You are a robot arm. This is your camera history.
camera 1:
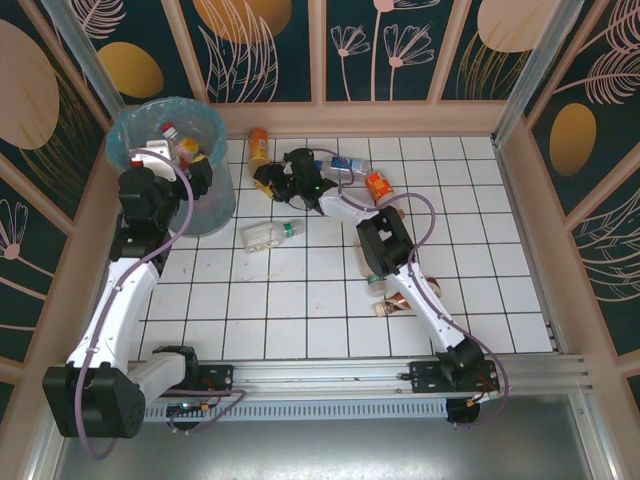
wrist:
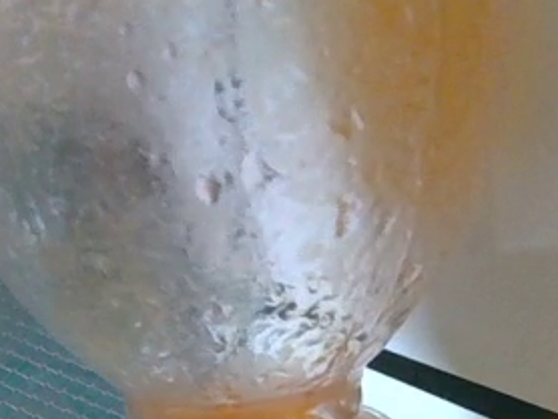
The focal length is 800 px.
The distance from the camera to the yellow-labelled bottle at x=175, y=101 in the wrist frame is 6.7 cm.
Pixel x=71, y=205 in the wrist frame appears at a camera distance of 7.1 cm.
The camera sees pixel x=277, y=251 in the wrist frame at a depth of 7.3 cm.
